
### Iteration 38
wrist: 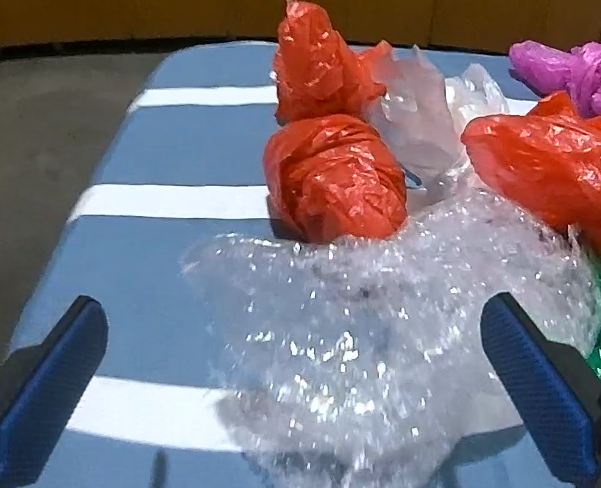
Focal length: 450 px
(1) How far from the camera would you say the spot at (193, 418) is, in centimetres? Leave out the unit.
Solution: 17.3
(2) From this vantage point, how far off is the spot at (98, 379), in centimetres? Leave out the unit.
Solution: 18.1
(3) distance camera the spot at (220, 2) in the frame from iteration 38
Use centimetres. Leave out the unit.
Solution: 143.5

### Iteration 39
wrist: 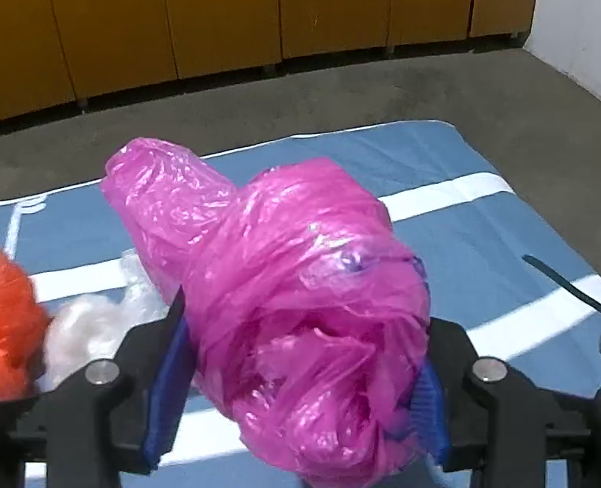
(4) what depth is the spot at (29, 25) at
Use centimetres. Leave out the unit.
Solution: 116.4
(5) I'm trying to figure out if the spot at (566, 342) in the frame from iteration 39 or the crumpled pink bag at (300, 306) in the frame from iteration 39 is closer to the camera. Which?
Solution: crumpled pink bag at (300, 306) in the frame from iteration 39
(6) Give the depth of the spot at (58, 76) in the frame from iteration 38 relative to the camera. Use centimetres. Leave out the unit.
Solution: 145.2
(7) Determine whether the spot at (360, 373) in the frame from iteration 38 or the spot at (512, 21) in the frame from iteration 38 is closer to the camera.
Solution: spot at (360, 373) in the frame from iteration 38
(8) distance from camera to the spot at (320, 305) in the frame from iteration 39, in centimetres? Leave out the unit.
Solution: 8.5
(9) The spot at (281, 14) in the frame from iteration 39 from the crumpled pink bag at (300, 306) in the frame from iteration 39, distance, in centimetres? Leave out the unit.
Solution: 154.8
